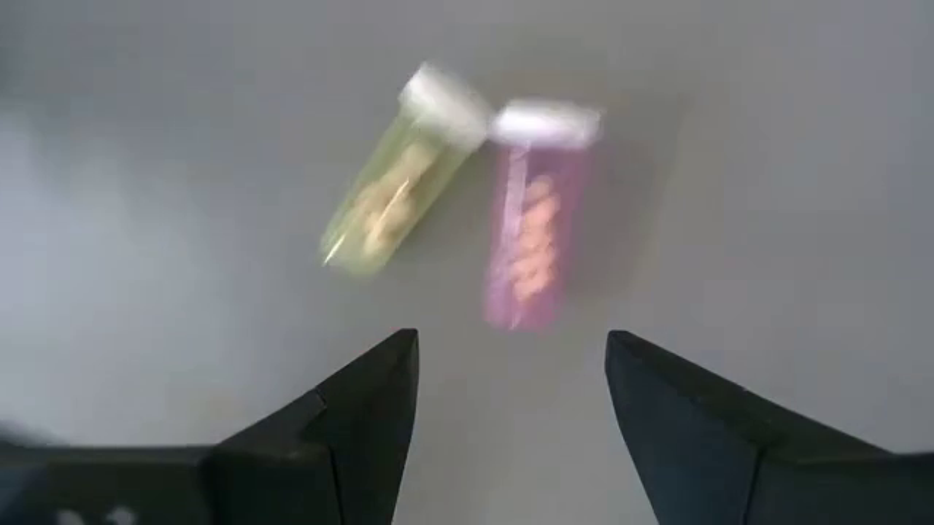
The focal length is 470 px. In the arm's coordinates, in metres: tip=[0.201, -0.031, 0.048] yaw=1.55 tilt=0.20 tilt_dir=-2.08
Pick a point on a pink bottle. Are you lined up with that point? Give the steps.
Pink bottle: pixel (533, 232)
Going straight down, the gripper lands at: (530, 277)
Error right in the image ≈ 0.001 m
Error up in the image ≈ 0.016 m
Image right, in the arm's axes = (cos(yaw), sin(yaw)) = (cos(1.55), sin(1.55)) = (0.021, 1.000)
Image up, in the arm's axes = (-sin(yaw), cos(yaw)) = (-1.000, 0.021)
Move = error right · image right + error up · image up = 0.001 · (0.021, 1.000) + 0.016 · (-1.000, 0.021) = (-0.016, 0.001) m
New position = tip + move = (0.201, -0.031) + (-0.016, 0.001) = (0.185, -0.030) m
Length of the move = √((-0.016)² + 0.001²) = 0.016 m
Lined up (within 0.02 m)? 0.016 < 0.02, so yes
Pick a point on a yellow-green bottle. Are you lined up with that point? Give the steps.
Yellow-green bottle: pixel (394, 184)
Going straight down, the gripper lands at: (530, 277)
Error right in the image ≈ -0.044 m
Error up in the image ≈ 0.033 m
Image right, in the arm's axes = (cos(yaw), sin(yaw)) = (cos(1.55), sin(1.55)) = (0.021, 1.000)
Image up, in the arm's axes = (-sin(yaw), cos(yaw)) = (-1.000, 0.021)
Move = error right · image right + error up · image up = -0.044 · (0.021, 1.000) + 0.033 · (-1.000, 0.021) = (-0.034, -0.043) m
New position = tip + move = (0.201, -0.031) + (-0.034, -0.043) = (0.167, -0.074) m
Length of the move = √((-0.034)² + (-0.043)²) = 0.055 m
Lined up (within 0.02 m)? 0.055 ≥ 0.02, so no
